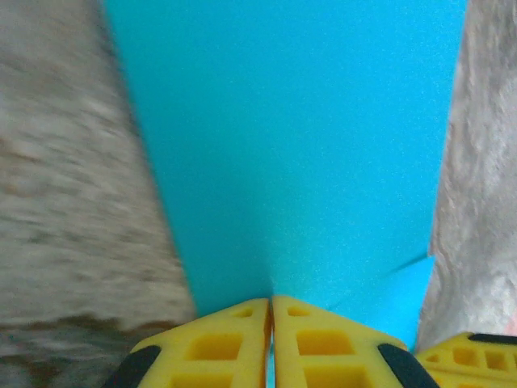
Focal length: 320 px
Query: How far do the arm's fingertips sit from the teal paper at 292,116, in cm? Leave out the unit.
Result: 5.6
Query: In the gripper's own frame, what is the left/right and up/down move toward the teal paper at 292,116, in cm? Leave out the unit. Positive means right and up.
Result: [0.6, 5.5]
